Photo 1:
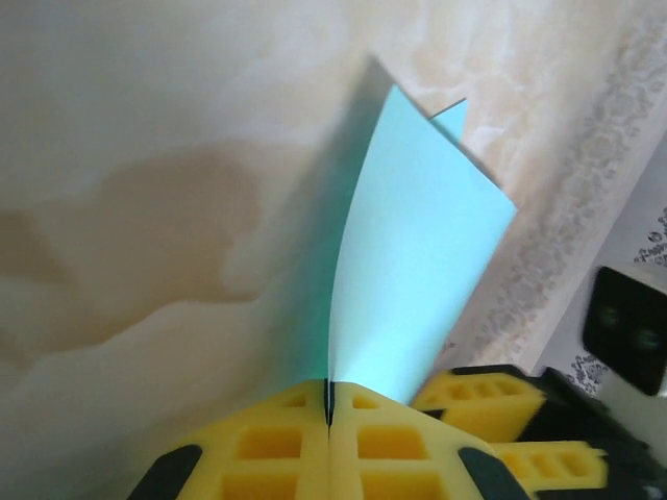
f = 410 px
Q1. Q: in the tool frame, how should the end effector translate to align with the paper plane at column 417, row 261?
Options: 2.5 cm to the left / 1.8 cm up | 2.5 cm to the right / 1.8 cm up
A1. 2.5 cm to the right / 1.8 cm up

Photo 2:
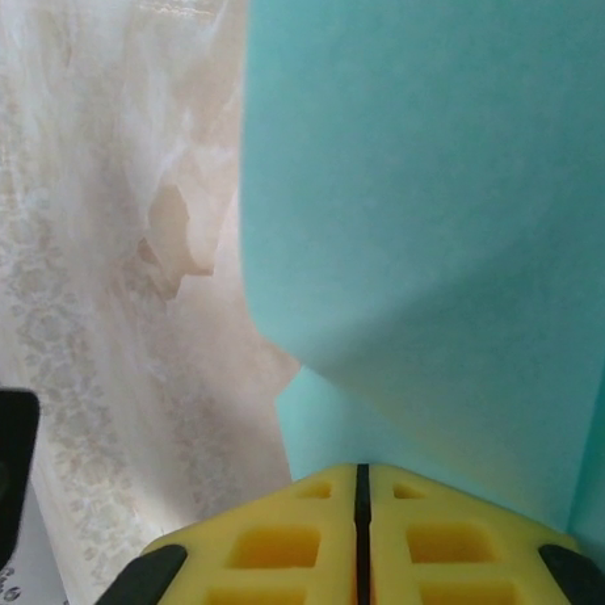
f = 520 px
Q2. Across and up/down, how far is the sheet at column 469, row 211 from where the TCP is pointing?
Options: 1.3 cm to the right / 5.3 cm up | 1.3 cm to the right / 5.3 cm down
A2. 1.3 cm to the right / 5.3 cm up

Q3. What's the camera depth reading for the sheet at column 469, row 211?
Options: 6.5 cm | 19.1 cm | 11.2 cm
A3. 6.5 cm

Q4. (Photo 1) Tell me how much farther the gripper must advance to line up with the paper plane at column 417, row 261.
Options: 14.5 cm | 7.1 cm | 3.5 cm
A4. 3.5 cm

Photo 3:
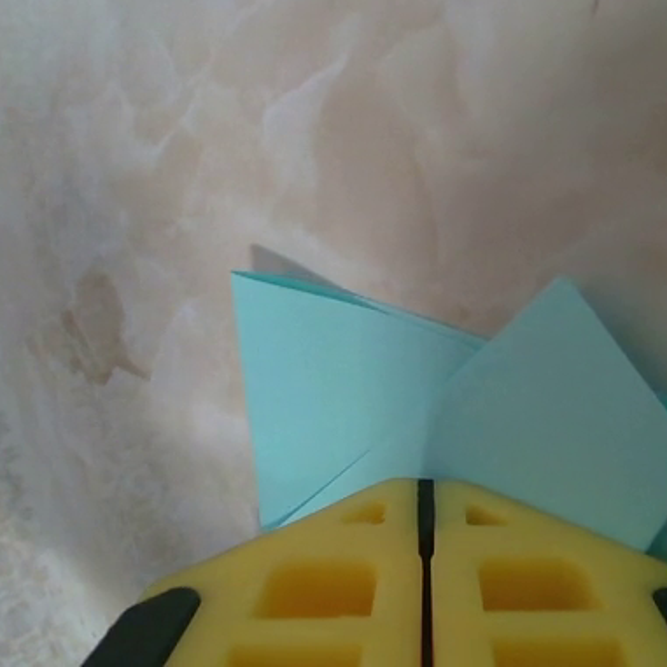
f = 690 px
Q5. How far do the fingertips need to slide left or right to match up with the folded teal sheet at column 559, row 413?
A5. 1.4 cm to the right

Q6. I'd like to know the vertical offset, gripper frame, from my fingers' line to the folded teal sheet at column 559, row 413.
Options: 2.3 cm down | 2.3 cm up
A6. 2.3 cm up

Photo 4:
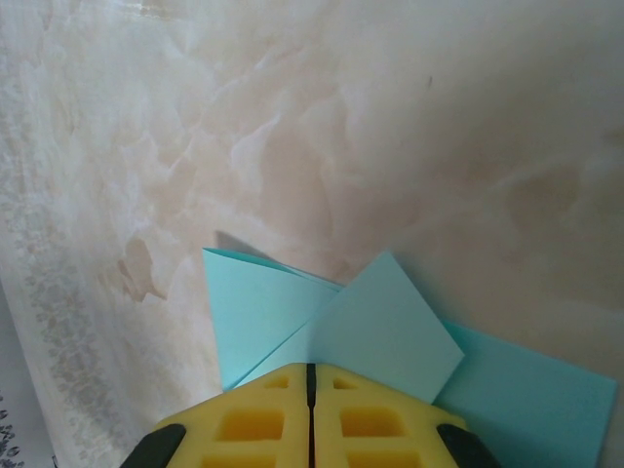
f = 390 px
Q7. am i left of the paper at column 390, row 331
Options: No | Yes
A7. Yes

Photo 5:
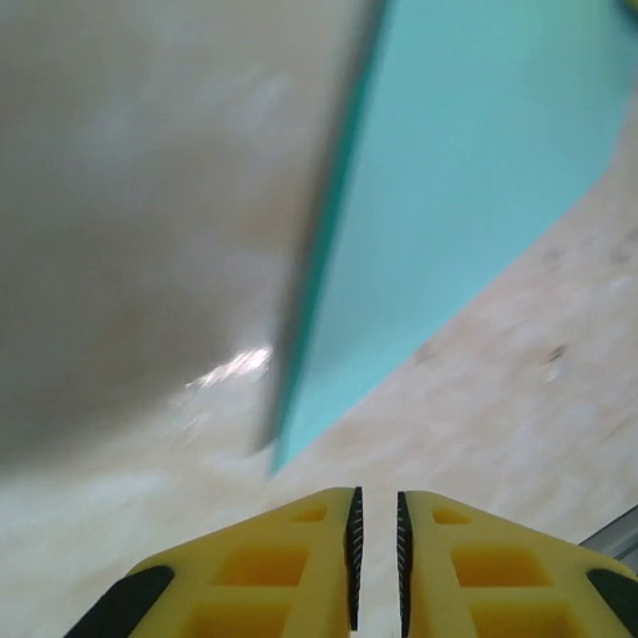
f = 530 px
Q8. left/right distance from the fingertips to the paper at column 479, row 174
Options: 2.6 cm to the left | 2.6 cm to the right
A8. 2.6 cm to the right

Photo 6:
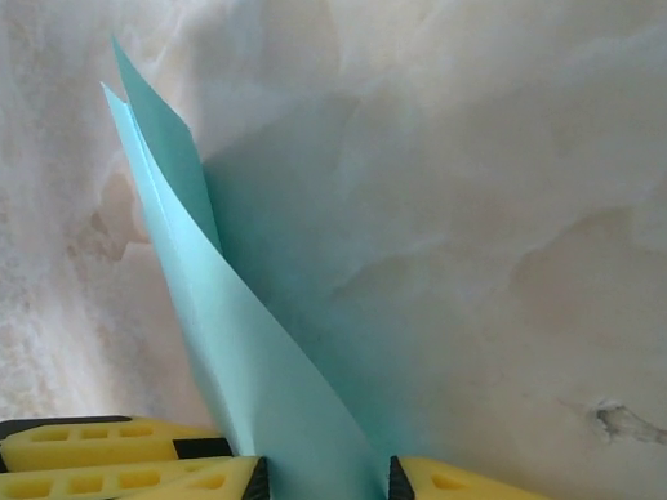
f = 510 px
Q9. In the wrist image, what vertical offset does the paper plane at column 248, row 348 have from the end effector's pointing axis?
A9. 1.7 cm up

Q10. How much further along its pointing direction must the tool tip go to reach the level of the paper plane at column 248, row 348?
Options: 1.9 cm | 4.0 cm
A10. 1.9 cm

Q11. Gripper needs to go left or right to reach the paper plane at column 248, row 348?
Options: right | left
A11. left

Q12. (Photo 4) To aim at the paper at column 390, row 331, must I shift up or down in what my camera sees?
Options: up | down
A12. up

